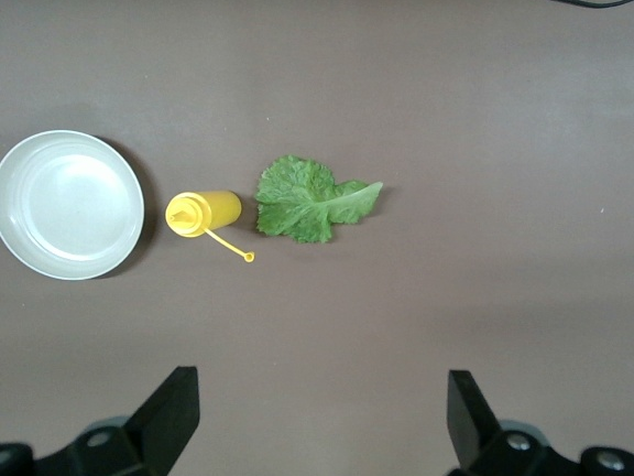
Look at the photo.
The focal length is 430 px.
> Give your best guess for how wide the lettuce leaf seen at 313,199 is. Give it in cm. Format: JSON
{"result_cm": 15.0}
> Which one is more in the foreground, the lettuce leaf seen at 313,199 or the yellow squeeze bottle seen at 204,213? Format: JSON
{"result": "yellow squeeze bottle"}
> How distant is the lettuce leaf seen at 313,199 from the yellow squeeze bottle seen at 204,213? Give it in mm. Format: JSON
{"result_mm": 159}
